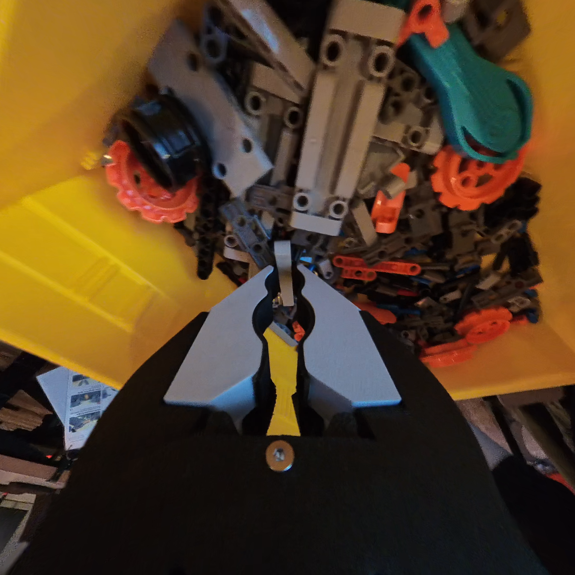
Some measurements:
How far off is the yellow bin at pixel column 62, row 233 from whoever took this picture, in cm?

Close to 11.4cm.

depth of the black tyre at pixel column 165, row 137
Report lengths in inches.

Close to 3.4in.

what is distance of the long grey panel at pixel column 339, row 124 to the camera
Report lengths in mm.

Somewhere near 94mm.

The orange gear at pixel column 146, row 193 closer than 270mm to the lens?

yep

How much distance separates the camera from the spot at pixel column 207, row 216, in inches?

The depth is 5.2in.

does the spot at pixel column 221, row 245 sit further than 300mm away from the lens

nope

